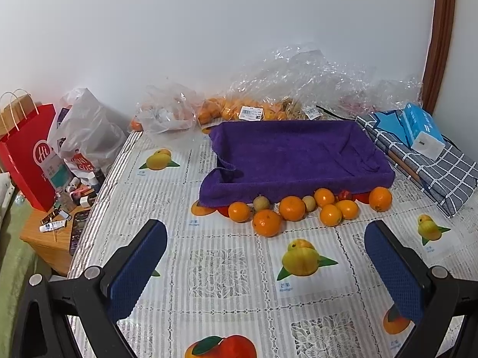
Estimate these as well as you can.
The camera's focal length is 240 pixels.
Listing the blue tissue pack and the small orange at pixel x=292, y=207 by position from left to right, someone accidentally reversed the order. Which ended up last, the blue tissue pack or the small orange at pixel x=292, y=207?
the small orange
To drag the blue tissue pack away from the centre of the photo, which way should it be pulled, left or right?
right
